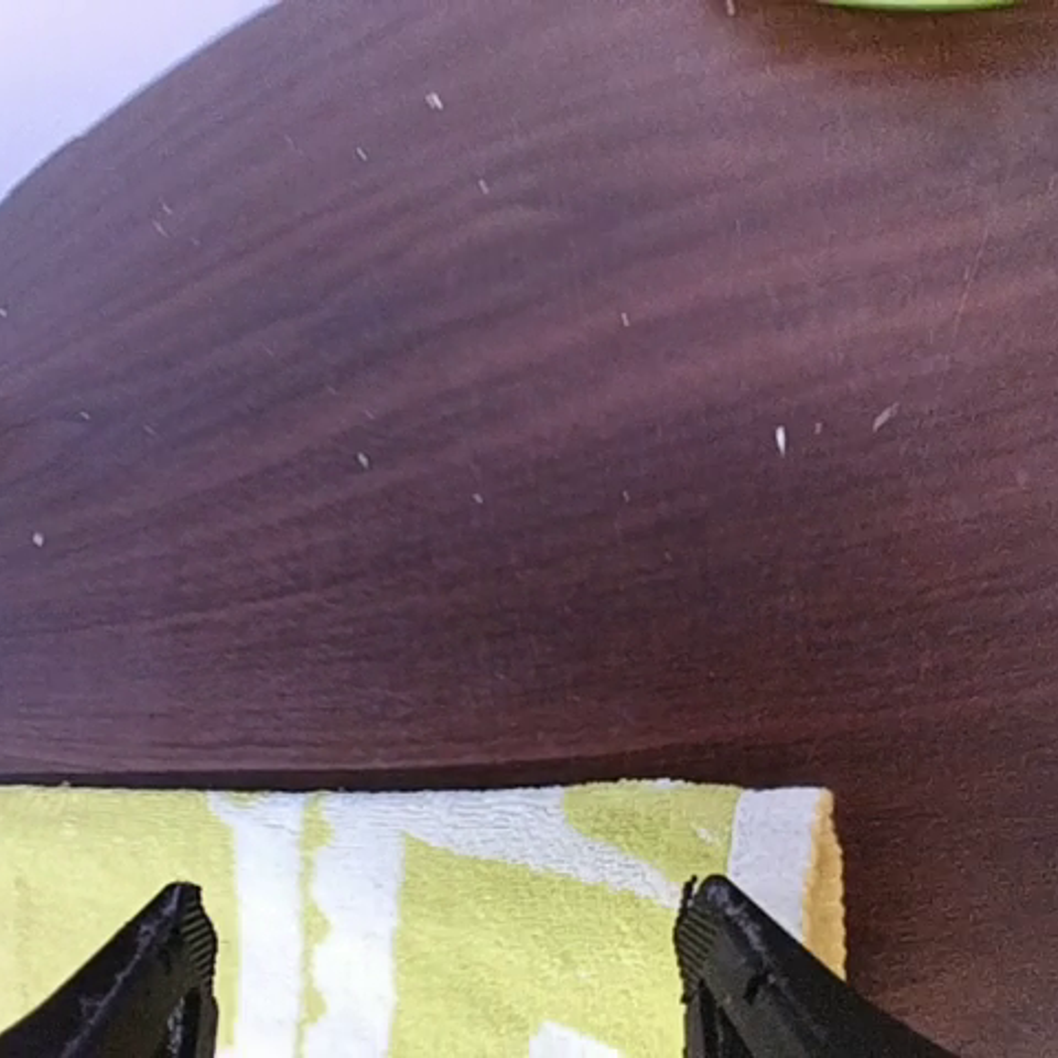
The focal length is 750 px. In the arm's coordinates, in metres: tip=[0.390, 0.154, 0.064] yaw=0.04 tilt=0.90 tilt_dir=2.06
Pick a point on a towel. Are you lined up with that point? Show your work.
Towel: at (479, 924)
Going straight down, the gripper lands at: (572, 883)
Offset right in the image ≈ -0.020 m
Offset up in the image ≈ -0.009 m
Image right, in the arm's axes = (cos(yaw), sin(yaw)) = (cos(0.04), sin(0.04)) = (0.999, 0.040)
Image up, in the arm's axes = (-sin(yaw), cos(yaw)) = (-0.040, 0.999)
Move = offset right * image right + offset up * image up = -0.020 * (0.999, 0.040) + (-0.009) * (-0.040, 0.999) = (-0.020, -0.010) m
New position = tip + move = (0.390, 0.154) + (-0.020, -0.010) = (0.370, 0.144) m
Length of the move = sqrt((-0.020)^2 + (-0.010)^2) = 0.022 m
Lined up (within 0.02 m)? 0.022 >= 0.02, so no
